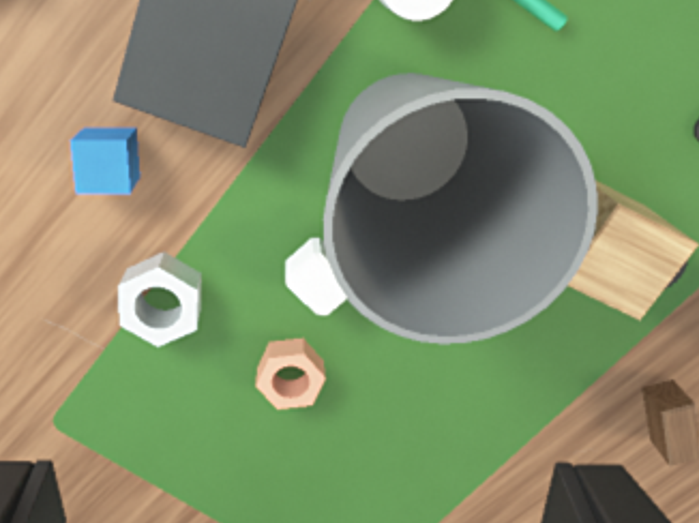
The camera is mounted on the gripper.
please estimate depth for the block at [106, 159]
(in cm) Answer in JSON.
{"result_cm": 31.1}
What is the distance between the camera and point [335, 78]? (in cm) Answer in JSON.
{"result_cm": 33.1}
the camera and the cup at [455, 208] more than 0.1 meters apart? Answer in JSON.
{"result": true}
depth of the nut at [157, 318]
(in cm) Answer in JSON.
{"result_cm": 36.3}
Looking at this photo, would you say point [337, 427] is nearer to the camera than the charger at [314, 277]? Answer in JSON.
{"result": false}
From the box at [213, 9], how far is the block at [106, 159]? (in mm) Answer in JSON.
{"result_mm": 82}
